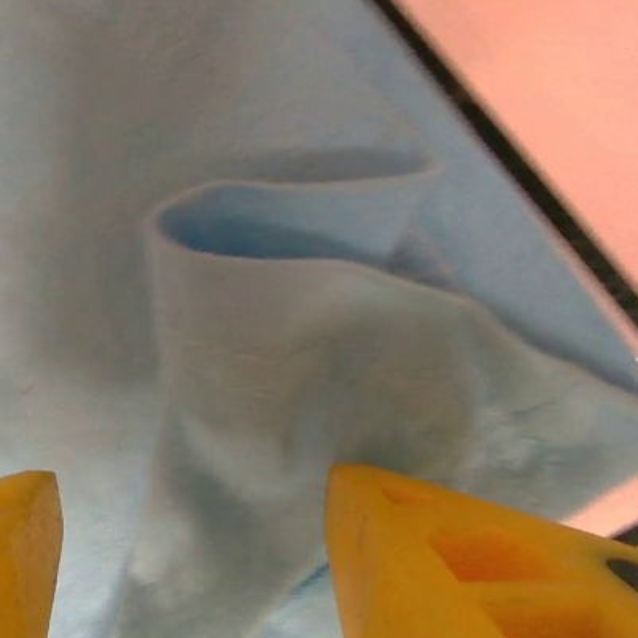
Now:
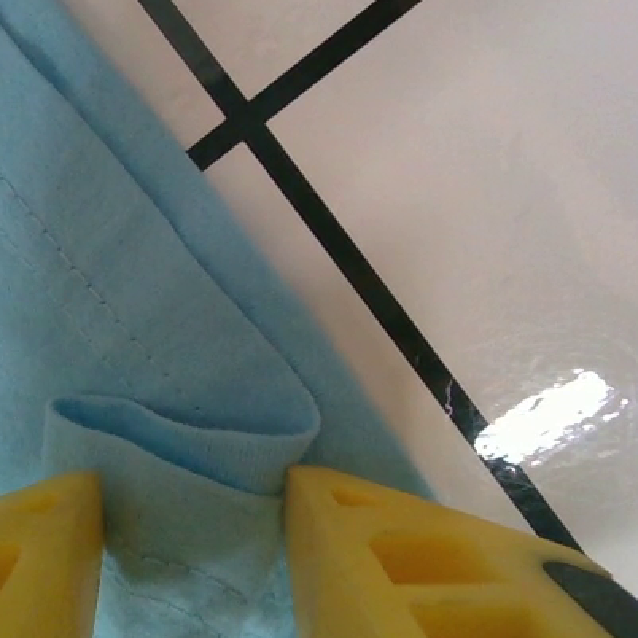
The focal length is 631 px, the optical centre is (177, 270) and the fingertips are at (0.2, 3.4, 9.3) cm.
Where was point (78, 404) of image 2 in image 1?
[189, 211]
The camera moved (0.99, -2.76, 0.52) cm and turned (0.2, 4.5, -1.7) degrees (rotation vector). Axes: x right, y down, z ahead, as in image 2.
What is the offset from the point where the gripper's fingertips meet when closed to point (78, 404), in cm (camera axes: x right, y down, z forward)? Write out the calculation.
Match in image 1: (189, 211)
Lens distortion: small
Corrected for the turn = (189, 211) rotated by (-0.2, -4.5, 1.7) degrees = (141, 213)
Parallax in y = 213 - 404 = -191 px
Pixels from centre = 213 - 270 = -57 px
Depth = (focal length × move down - pixels from centre × move ahead) / parallax = (631 × (-2.76) - (-57) × 0.52) / (-191) = (-1741.56 - (-29.64)) / (-191) = -1711.92 / (-191) = 9.0 cm
Right of the camera = (x - centre x) × depth / focal length = (78 - 177) × 9.0 / 631 = -1.4 cm
Down from the camera = (y - centre y) × depth / focal length = (404 - 270) × 9.0 / 631 = 1.9 cm
From the fingertips = (right, down, depth) - fingertips = (-1.4, 1.9, 9.0) - (0.2, 3.4, 9.3) = (-1.6, -1.5, -0.3) cm
Would closing now pinch that exact spot? maybe
